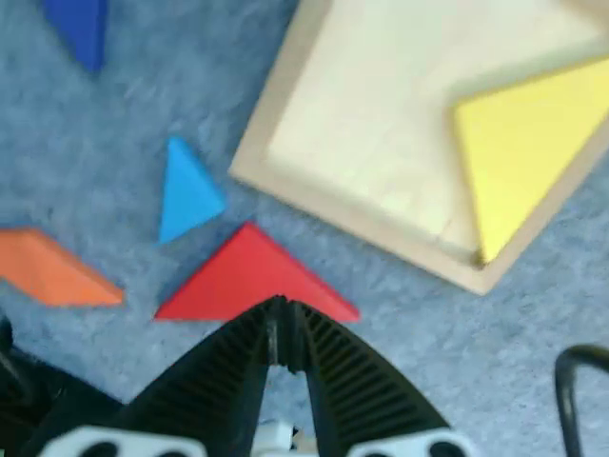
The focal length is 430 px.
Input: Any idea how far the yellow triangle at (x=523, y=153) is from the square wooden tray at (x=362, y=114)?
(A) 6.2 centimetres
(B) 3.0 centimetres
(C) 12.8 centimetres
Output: A
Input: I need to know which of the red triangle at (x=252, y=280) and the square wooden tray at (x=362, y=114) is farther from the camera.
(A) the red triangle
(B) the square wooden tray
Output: A
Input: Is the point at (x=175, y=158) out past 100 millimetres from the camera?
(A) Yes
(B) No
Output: A
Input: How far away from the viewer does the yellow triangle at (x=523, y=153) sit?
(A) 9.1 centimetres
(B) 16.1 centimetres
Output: B
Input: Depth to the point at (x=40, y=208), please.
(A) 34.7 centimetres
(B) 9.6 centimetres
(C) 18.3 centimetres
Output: C
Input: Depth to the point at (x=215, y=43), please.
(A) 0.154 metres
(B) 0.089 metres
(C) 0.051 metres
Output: A
